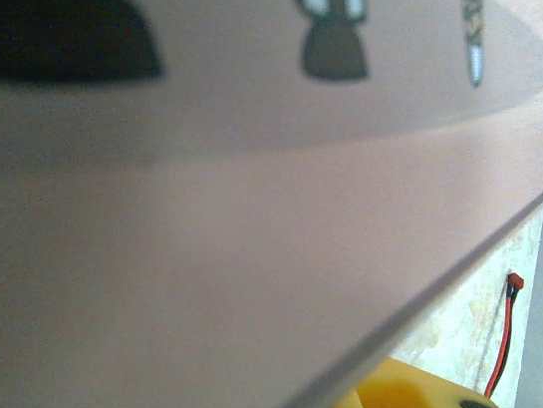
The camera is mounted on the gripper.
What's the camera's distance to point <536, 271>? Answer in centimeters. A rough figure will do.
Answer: 55 cm.
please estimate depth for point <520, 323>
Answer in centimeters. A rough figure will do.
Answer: 45 cm.
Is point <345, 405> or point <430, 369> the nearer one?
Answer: Point <345, 405>.
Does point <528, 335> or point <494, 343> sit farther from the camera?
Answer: Point <528, 335>.
